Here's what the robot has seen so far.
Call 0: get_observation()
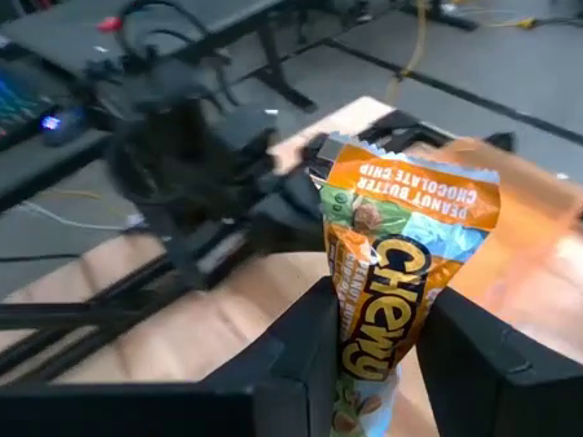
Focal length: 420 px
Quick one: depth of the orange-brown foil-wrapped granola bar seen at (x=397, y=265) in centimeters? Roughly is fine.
8 centimetres
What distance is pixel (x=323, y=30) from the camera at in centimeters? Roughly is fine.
338 centimetres
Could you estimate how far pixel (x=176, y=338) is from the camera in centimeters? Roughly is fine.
52 centimetres
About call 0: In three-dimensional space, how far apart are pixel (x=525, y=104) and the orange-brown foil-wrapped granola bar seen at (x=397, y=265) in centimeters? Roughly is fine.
248 centimetres
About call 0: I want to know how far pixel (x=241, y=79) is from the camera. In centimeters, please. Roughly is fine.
294 centimetres
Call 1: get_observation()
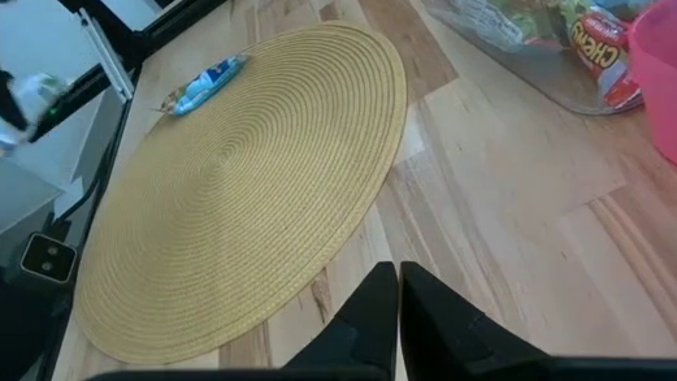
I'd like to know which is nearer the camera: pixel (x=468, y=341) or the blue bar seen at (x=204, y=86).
pixel (x=468, y=341)
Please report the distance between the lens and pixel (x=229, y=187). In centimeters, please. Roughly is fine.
37 centimetres
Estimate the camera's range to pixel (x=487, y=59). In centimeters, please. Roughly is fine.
30 centimetres
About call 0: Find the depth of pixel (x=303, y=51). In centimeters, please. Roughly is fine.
319 centimetres
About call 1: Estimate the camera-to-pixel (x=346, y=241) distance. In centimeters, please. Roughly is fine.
27 centimetres
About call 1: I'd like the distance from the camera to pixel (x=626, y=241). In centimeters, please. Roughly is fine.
19 centimetres
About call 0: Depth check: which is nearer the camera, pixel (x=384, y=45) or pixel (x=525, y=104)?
pixel (x=525, y=104)
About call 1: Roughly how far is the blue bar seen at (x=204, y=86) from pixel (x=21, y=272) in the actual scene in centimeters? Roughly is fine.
26 centimetres
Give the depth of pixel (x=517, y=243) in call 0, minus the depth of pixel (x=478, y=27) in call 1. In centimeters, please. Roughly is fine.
19 centimetres
